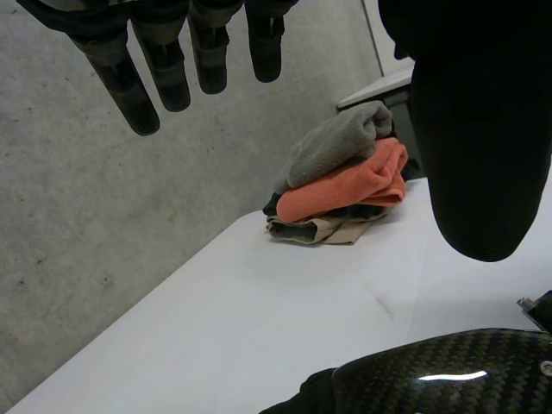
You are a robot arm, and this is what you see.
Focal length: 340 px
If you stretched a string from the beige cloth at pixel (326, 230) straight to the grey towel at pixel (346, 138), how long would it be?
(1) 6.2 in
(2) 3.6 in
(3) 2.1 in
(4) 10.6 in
(1)

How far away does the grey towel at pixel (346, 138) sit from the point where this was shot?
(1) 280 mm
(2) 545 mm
(2)

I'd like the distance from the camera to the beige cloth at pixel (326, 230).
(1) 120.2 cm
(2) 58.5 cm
(2)

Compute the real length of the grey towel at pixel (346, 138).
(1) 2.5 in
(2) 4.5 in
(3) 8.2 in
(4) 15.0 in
(3)

